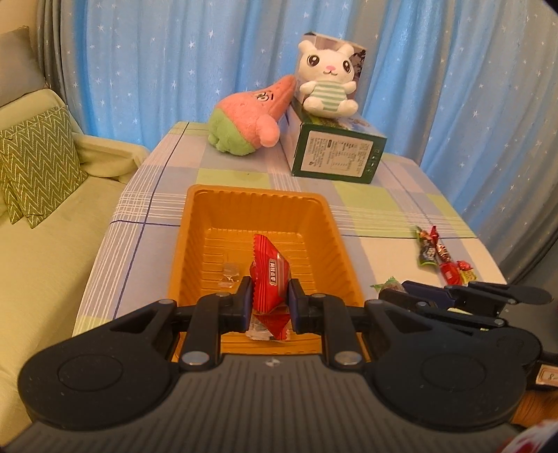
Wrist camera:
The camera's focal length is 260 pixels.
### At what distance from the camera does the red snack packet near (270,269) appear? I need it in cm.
~14.7 centimeters

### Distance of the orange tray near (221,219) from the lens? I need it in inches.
~15.8 inches

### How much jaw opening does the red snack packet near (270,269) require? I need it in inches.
~0.9 inches

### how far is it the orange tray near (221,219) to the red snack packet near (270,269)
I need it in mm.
~268 millimeters

